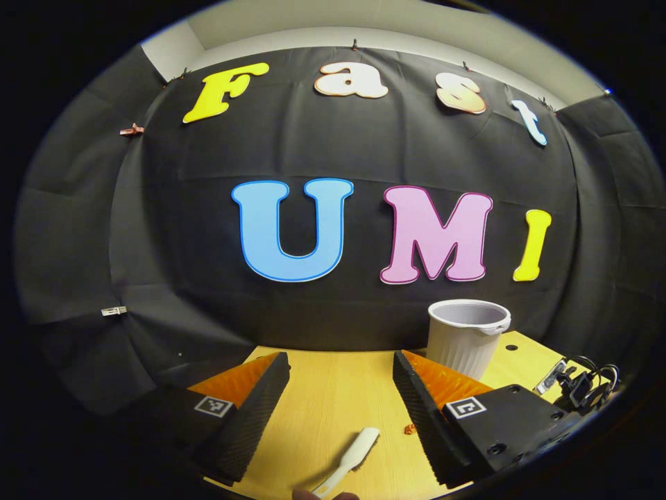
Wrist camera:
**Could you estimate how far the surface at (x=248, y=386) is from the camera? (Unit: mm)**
91

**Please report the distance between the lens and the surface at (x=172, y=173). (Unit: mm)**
508

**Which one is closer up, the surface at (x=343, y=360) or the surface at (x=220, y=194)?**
surface at (x=220, y=194)

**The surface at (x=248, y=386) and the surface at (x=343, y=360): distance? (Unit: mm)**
616

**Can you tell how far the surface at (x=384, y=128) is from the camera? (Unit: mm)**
517

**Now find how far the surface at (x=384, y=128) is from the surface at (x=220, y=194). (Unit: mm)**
486

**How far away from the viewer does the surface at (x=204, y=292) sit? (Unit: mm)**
565

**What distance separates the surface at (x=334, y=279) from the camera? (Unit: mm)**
580

